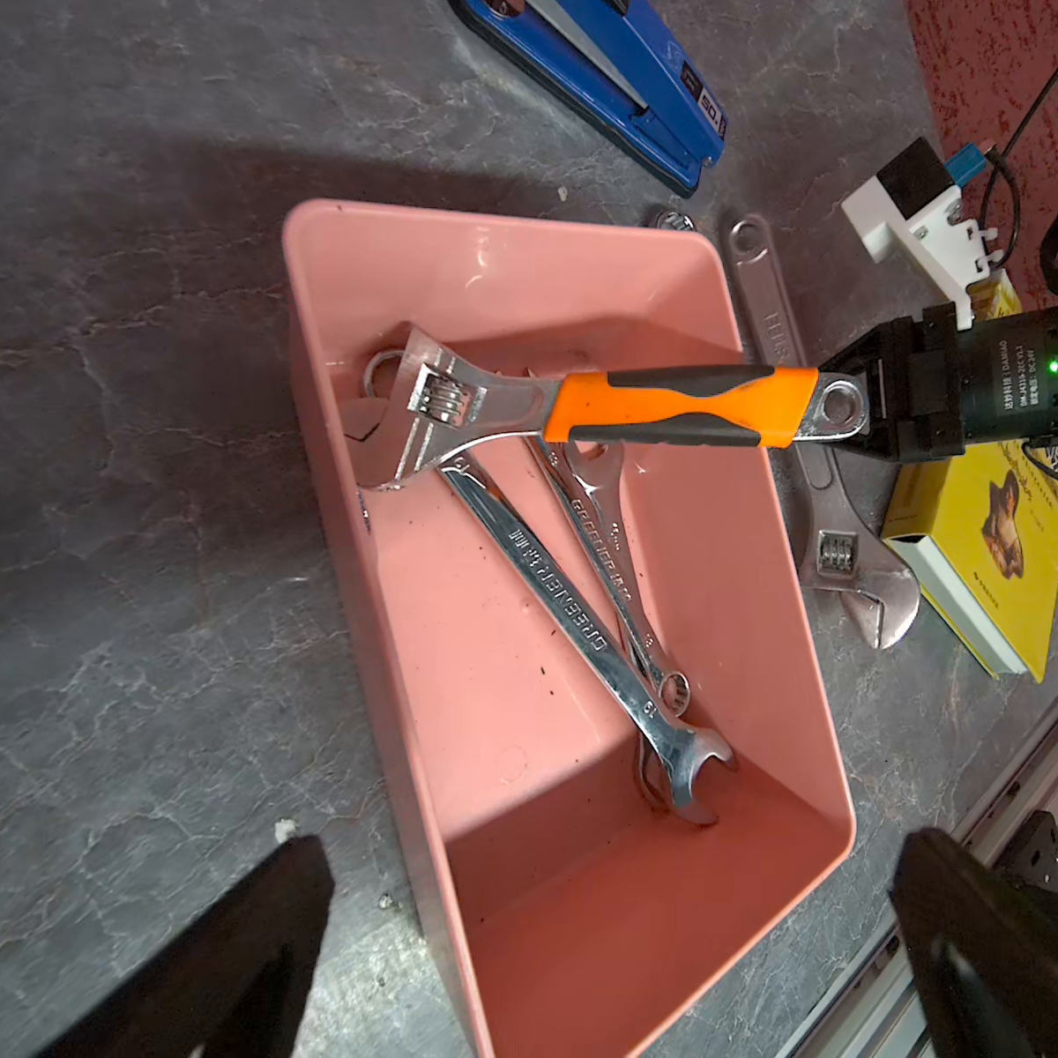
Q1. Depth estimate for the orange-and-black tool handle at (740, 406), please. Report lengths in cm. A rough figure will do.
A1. 22 cm, roughly.

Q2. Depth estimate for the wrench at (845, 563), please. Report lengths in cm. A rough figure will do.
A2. 36 cm, roughly.

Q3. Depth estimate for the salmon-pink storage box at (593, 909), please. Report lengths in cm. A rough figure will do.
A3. 23 cm, roughly.

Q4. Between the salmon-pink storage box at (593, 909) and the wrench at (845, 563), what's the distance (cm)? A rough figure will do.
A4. Looks like 23 cm.

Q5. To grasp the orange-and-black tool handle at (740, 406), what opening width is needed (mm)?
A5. Close to 26 mm.

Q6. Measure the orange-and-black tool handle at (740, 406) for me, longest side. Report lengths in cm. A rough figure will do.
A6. It's about 9 cm long.

